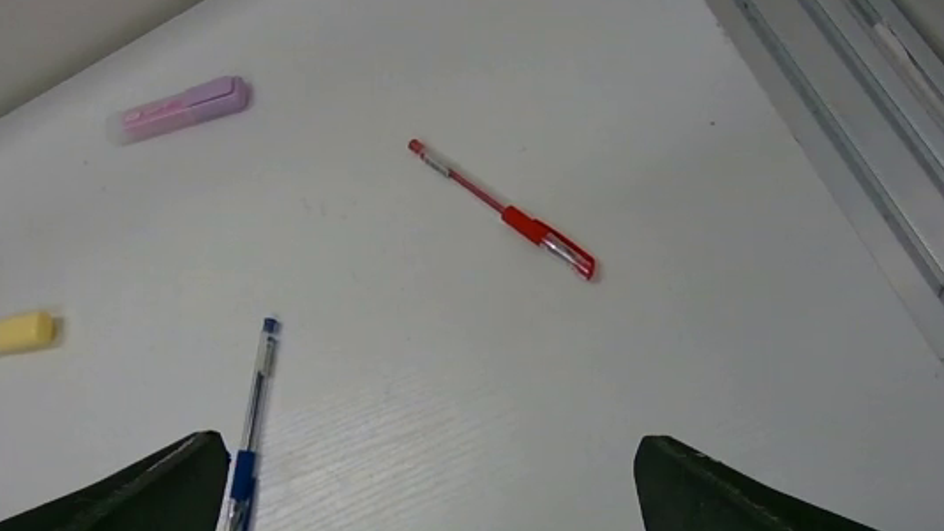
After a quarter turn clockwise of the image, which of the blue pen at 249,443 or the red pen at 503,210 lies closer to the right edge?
The red pen.
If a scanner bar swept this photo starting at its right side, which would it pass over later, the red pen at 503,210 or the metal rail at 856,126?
The red pen.
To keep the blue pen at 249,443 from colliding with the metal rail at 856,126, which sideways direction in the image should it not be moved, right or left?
Right.
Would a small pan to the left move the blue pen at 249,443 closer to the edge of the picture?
No.
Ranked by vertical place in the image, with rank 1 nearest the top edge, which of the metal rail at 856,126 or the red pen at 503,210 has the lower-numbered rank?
The metal rail.
